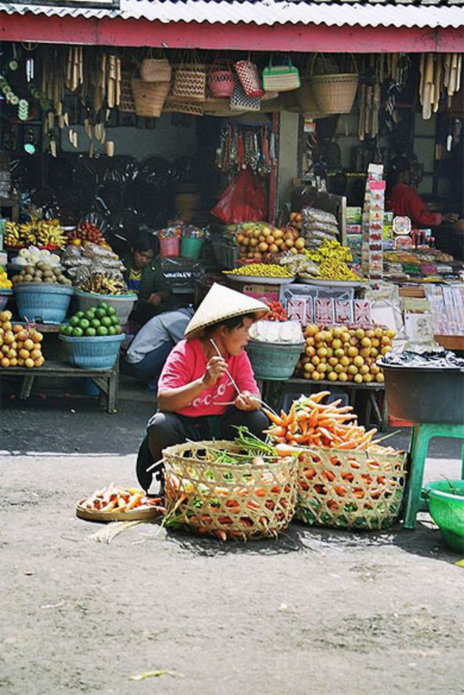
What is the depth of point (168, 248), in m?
12.086
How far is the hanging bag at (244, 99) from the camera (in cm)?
1102.3
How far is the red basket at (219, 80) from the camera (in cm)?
1087.5
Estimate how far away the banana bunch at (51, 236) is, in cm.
1120.3
